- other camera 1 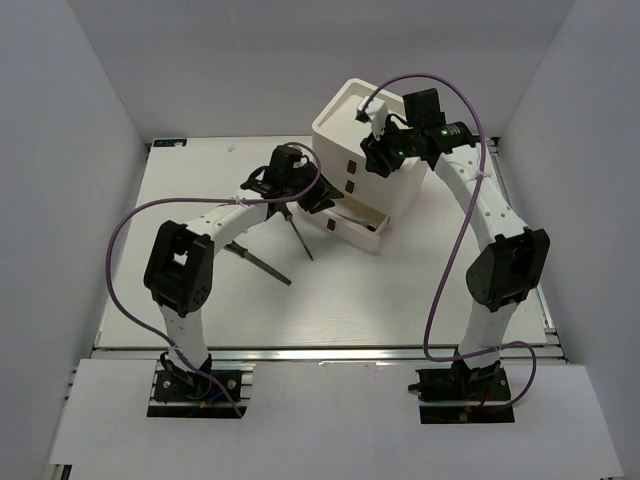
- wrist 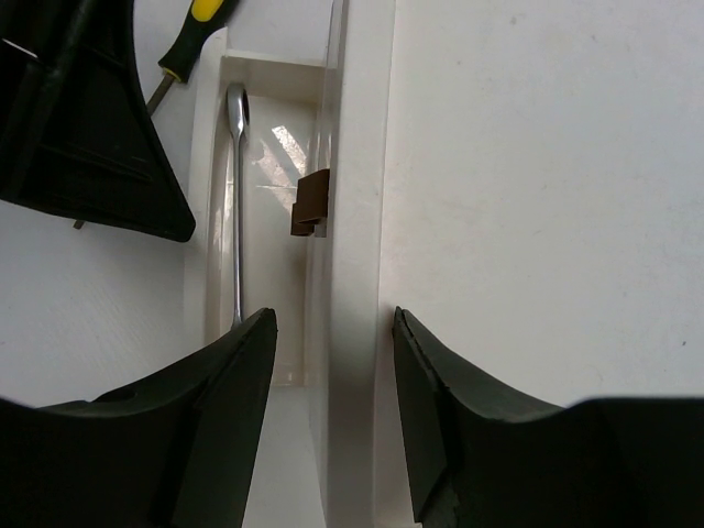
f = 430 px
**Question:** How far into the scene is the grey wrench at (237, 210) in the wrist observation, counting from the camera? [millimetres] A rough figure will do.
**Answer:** Approx. 371 millimeters.

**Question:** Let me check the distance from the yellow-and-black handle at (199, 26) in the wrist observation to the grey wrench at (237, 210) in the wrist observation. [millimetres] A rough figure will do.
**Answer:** Approx. 148 millimeters.

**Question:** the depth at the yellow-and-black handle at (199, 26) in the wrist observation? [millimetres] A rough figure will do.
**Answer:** Approx. 341 millimeters.

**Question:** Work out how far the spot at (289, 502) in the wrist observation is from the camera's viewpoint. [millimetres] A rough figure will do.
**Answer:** Approx. 383 millimeters.

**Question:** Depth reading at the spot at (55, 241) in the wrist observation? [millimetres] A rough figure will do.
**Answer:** Approx. 351 millimeters.

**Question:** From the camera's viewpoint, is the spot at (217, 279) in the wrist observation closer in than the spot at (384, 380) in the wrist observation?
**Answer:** No.

